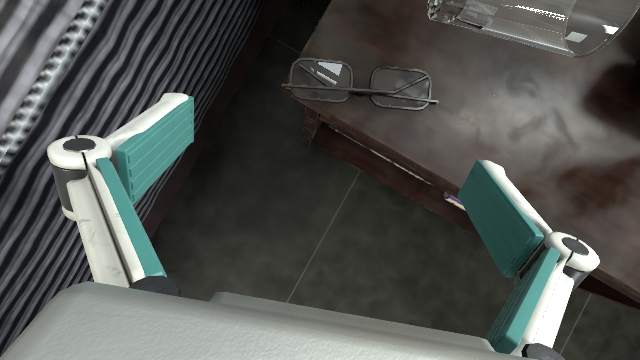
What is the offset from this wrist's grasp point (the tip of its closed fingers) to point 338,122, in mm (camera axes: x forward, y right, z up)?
(102, 8, 32)

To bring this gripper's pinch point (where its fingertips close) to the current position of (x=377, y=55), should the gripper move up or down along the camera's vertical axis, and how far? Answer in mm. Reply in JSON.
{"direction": "up", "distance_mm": 84}

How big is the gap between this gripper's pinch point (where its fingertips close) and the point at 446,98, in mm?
146

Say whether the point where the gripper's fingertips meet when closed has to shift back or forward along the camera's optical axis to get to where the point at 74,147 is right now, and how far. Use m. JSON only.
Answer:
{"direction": "back", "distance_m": 0.068}

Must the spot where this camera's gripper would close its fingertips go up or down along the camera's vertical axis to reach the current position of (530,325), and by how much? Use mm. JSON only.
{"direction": "down", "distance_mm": 54}

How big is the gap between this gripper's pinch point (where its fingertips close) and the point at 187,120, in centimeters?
7.3

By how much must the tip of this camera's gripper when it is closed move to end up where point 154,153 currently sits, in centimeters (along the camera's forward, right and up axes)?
(-4.1, -7.3, -0.6)

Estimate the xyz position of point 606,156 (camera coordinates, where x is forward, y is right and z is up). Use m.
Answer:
(0.278, 0.241, 0.020)

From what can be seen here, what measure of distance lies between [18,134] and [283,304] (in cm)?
21.9

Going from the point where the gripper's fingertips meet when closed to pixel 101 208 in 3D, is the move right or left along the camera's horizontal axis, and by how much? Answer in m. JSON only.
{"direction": "left", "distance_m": 0.068}

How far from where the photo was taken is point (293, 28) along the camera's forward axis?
28.05 inches

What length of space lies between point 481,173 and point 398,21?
0.539 ft

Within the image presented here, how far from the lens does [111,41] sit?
223 millimetres

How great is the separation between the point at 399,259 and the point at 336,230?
0.502ft

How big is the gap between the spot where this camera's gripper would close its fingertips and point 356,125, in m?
0.10

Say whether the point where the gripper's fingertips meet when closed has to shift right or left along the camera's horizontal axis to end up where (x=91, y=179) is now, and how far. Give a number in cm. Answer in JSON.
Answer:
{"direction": "left", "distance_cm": 7.7}

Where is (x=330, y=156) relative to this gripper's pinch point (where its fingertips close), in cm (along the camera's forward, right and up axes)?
(54.3, 1.5, 3.5)

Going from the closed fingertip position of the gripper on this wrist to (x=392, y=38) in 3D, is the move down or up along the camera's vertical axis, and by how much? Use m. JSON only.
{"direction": "up", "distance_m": 0.098}

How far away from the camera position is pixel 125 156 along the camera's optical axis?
112mm

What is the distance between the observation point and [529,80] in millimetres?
274
